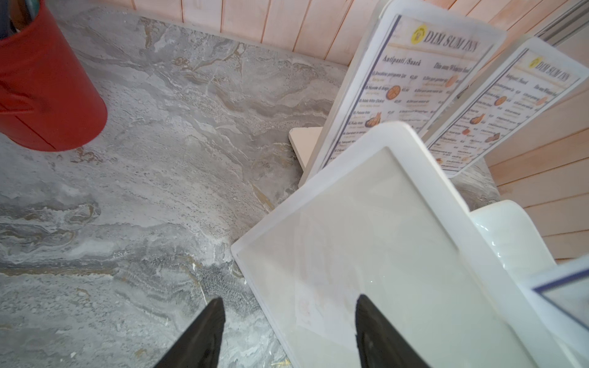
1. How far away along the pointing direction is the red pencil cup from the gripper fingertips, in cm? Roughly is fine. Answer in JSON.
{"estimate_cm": 13}
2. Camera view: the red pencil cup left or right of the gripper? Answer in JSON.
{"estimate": "left"}
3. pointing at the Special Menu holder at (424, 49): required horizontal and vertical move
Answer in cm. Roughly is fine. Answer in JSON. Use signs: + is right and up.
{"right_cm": 12, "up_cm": 11}
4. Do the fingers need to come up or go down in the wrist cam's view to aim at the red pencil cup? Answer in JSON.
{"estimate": "up"}
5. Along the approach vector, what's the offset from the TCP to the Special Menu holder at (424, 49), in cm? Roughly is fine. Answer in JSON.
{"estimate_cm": 15}
